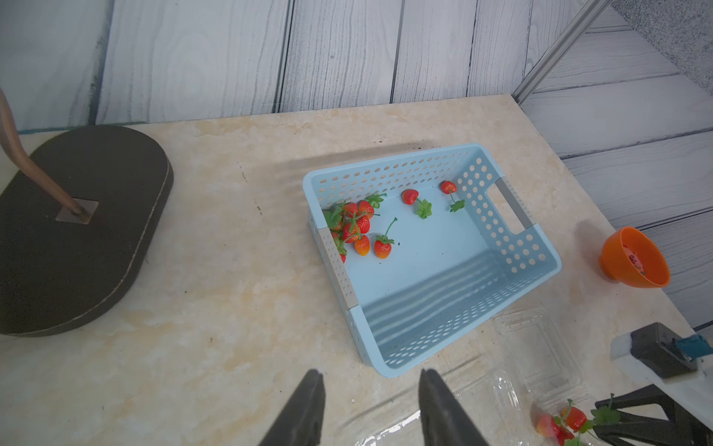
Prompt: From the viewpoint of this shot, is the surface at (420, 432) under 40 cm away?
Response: Yes.

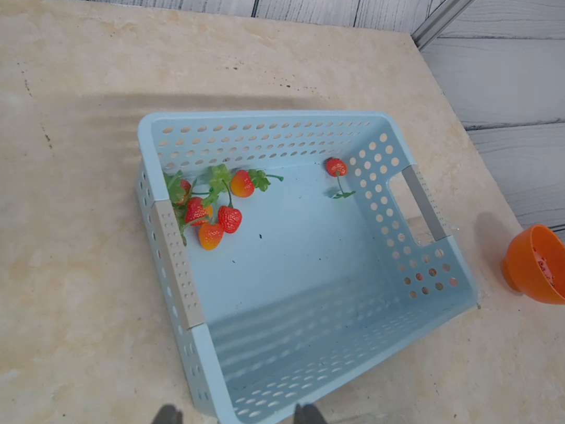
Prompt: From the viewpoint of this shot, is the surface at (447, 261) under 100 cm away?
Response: Yes.

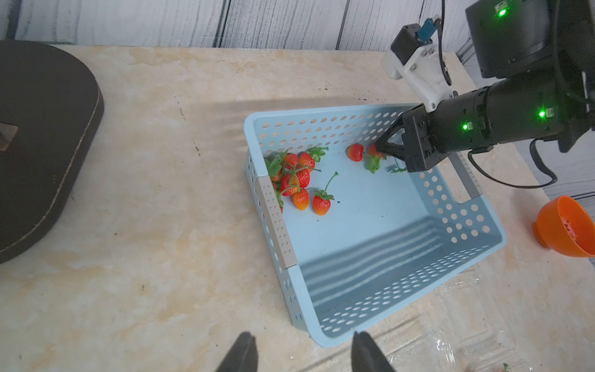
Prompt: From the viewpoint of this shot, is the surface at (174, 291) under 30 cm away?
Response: Yes.

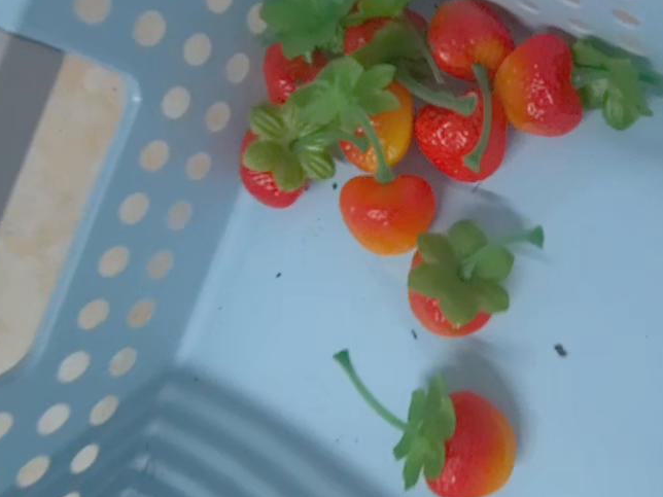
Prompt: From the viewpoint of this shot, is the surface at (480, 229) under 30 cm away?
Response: Yes.

